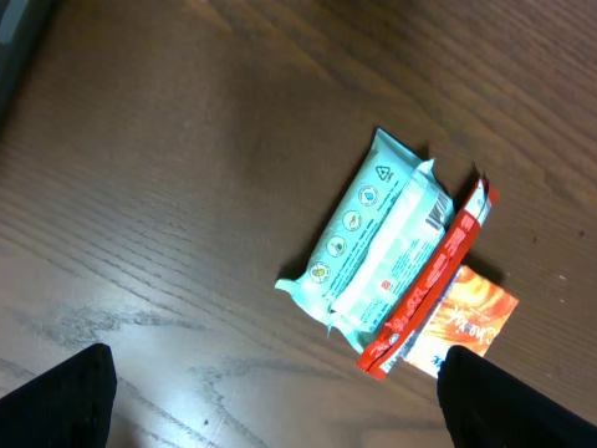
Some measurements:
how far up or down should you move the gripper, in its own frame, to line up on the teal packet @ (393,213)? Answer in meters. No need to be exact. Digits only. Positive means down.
0.03
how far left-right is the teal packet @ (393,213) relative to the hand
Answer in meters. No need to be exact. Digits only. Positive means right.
0.08
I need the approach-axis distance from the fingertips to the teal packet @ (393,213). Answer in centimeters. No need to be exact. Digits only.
16
